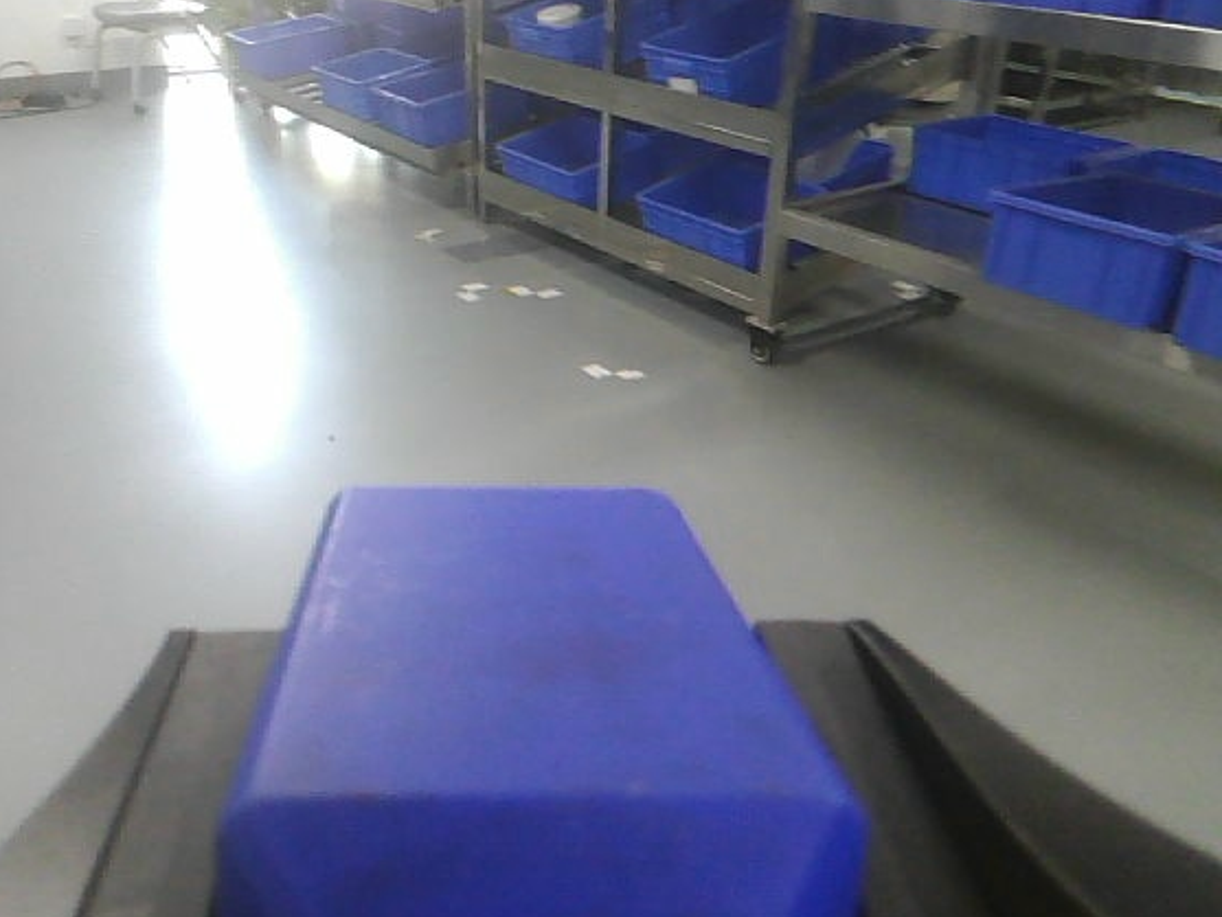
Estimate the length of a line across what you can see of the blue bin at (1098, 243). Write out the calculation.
True size ≈ 31.4 cm
Endpoints: (994, 220), (1184, 263)
Size in pixels = sqrt((1184 - 994)^2 + (263 - 220)^2) = 195 px
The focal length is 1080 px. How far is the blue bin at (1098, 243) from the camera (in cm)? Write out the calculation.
Depth = focal length * true size / size in pixels = 1080 * 31.4 / 195 = 173.9 cm
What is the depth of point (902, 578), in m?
1.783
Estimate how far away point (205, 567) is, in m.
1.816
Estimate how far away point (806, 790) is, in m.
0.075
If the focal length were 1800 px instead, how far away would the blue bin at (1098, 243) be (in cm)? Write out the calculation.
Depth = focal length * true size / size in pixels = 1800 * 31.4 / 195 = 289.8 cm
